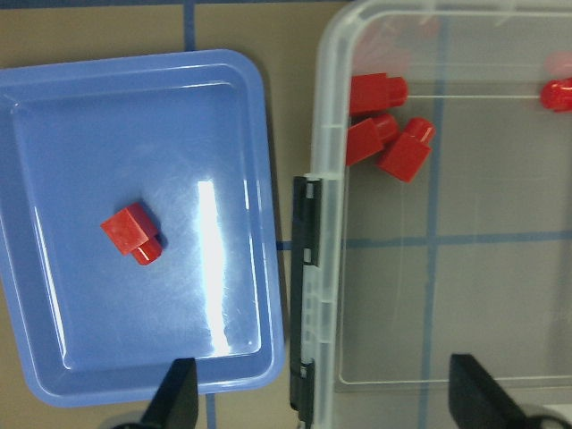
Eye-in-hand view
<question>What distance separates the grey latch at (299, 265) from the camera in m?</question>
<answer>0.271 m</answer>
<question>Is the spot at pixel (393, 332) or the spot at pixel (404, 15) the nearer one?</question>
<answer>The spot at pixel (404, 15)</answer>
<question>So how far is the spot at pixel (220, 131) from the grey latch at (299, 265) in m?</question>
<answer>0.189 m</answer>
